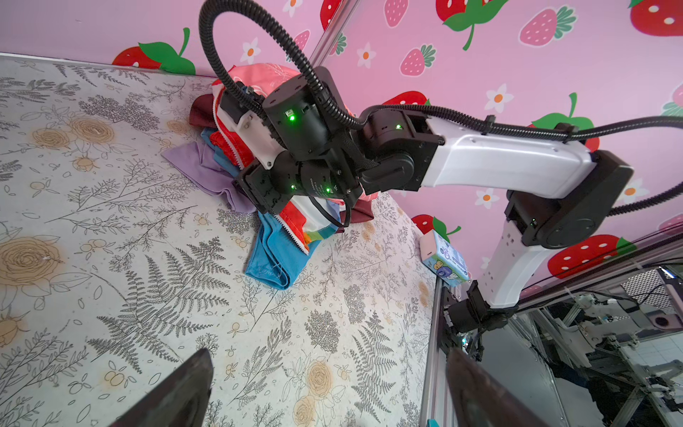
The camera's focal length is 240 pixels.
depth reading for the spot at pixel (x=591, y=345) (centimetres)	108.7
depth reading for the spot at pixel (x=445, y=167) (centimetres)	23.9
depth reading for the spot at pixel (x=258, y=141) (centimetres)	28.3
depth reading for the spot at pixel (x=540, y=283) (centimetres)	73.8
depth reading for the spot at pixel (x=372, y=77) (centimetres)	73.3
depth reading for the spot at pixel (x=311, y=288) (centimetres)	37.8
